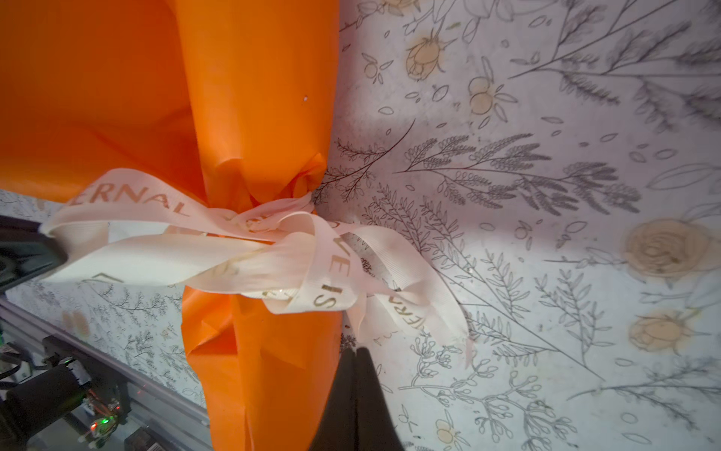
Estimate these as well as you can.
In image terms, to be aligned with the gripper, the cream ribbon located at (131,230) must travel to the right.
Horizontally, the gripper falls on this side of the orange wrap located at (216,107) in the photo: right
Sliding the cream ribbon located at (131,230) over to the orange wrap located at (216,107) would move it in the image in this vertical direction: up.
